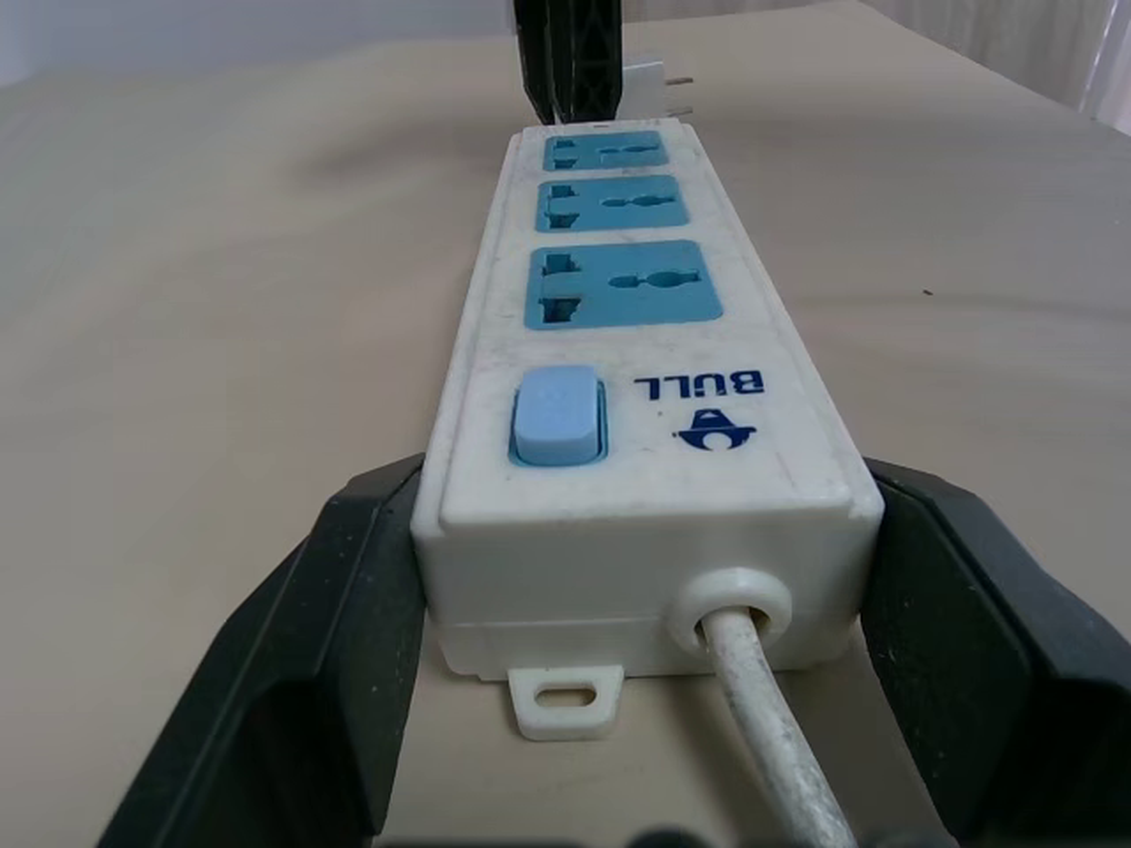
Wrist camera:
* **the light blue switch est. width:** 0.4 inches
